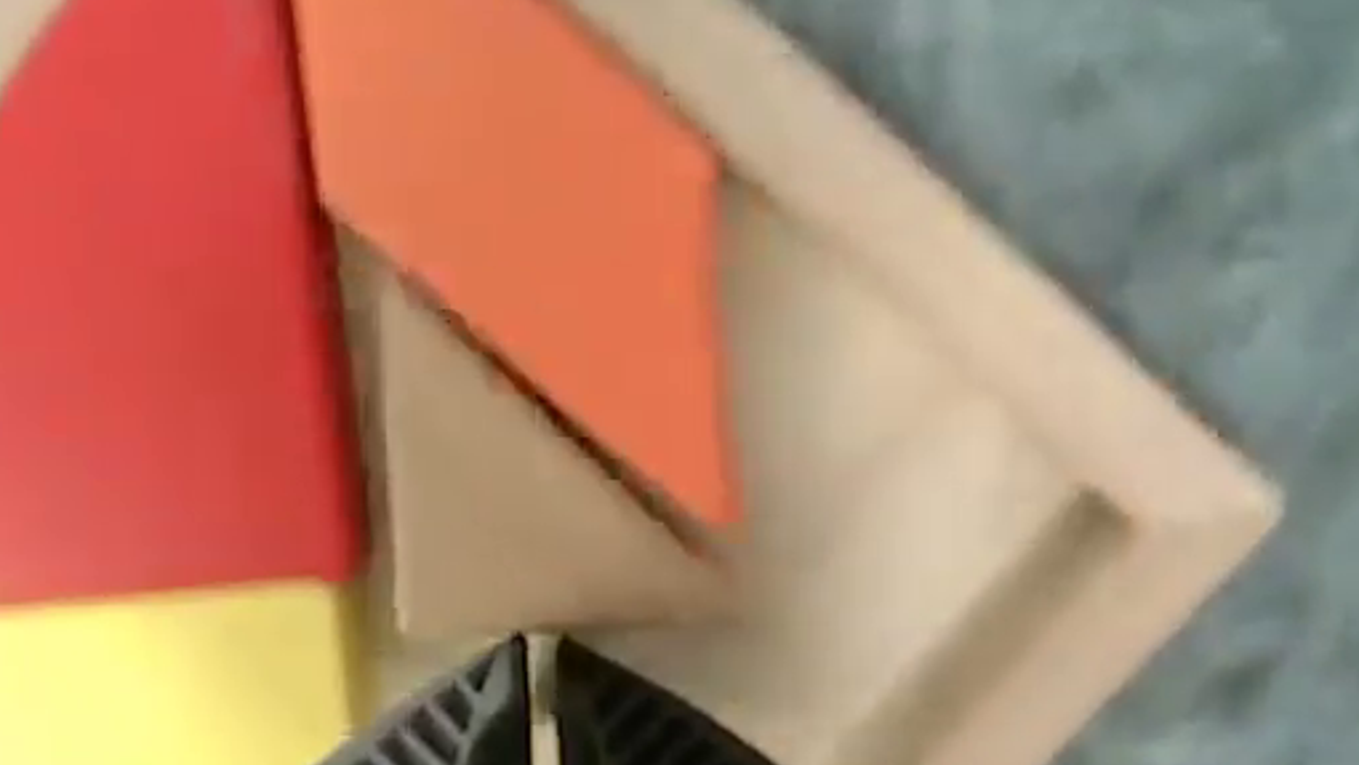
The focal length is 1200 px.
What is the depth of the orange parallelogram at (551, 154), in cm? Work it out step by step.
True span ≈ 2.6 cm
Opposite edges: (426, 289), (628, 73)
Apparent span = sqrt((628 - 426)^2 + (289 - 73)^2) = 296 px
Depth = focal length * true span / apparent span = 1200 * 2.6 / 296 = 10.5 cm
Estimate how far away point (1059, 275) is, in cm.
11.6
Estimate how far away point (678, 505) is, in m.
0.112
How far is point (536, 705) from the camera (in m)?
0.123
